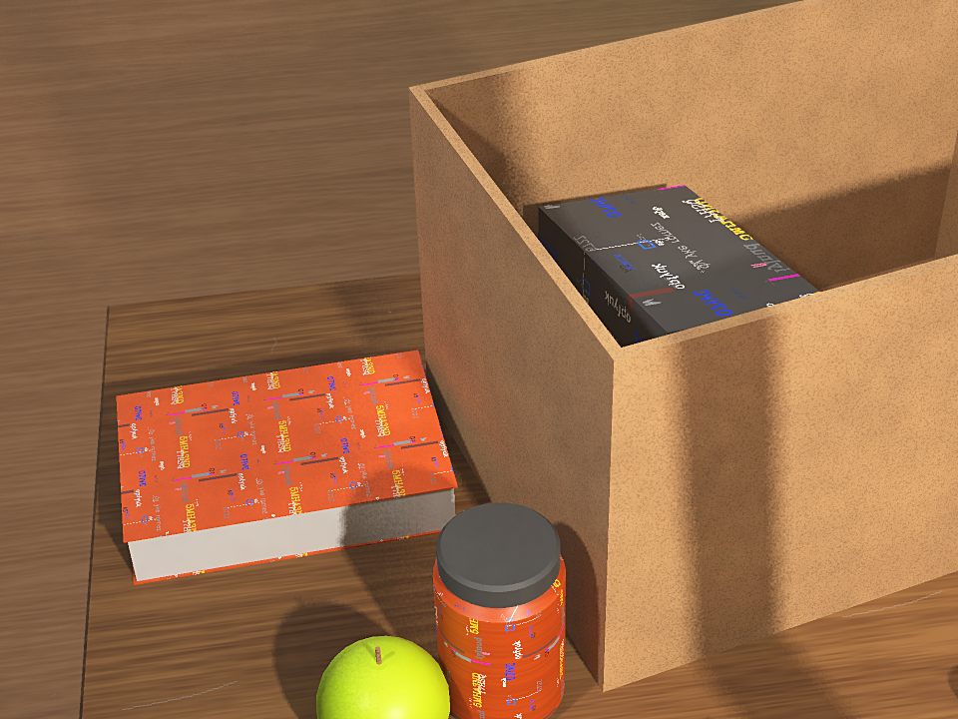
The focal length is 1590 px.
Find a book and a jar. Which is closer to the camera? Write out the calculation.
Book: pixel (280, 466), depth ≈ 91.0 cm
Jar: pixel (501, 612), depth ≈ 74.3 cm
Comparison: 74.3 < 91.0
Answer: jar
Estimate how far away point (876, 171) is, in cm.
103.5
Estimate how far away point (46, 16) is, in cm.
279.8
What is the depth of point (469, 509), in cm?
77.3
